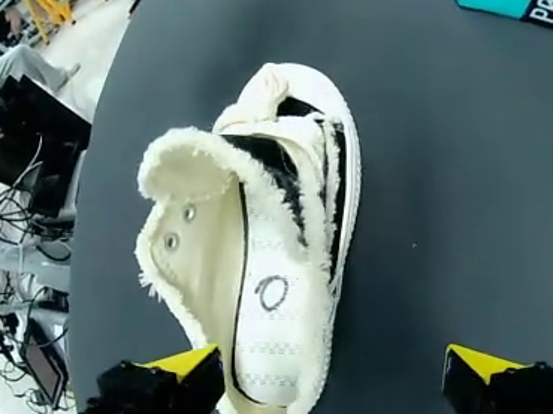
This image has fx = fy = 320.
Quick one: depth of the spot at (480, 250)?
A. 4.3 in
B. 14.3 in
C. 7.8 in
C.
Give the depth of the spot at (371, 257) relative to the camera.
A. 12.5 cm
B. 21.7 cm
B.
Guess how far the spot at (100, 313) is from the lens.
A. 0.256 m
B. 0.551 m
A.
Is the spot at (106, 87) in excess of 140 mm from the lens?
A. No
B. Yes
B.
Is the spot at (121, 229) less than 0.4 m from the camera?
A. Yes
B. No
A.
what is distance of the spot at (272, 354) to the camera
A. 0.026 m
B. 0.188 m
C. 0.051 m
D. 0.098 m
B.
